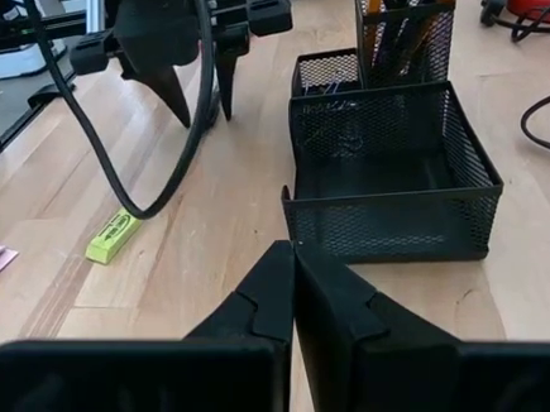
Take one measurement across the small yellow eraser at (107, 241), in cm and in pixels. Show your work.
Physical size ~ 4.0 cm
Opposite edges: (92, 260), (130, 215)
Size in the image = sqrt((130 - 92)**2 + (260 - 215)**2) = 59 px
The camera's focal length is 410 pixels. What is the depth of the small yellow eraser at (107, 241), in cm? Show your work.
Distance from the camera = focal length * physical size / size in the image = 410 * 4.0 / 59 = 27.8 cm
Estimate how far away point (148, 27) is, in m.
0.270
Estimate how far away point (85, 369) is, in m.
0.034
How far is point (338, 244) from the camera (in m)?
0.226
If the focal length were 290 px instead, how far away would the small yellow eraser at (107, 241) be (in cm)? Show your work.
Distance from the camera = focal length * physical size / size in the image = 290 * 4.0 / 59 = 19.7 cm
